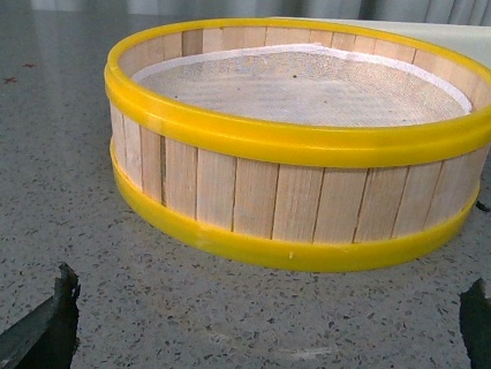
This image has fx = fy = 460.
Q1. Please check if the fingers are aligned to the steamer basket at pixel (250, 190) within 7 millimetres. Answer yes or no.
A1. no

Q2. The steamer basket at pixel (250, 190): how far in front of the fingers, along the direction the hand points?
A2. 3.5 inches in the pointing direction.

